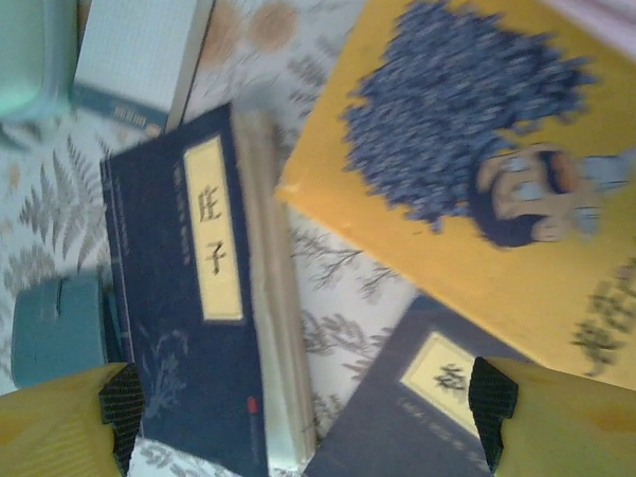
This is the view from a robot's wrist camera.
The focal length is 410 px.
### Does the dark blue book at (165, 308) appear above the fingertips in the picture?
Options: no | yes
yes

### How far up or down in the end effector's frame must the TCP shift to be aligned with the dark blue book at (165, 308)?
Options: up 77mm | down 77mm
down 77mm

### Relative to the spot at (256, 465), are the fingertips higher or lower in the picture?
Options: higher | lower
higher

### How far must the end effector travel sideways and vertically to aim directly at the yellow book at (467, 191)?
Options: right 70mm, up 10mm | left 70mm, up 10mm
right 70mm, up 10mm

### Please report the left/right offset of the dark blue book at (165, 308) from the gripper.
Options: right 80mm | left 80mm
left 80mm

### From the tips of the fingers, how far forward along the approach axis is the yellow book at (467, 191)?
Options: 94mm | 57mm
94mm

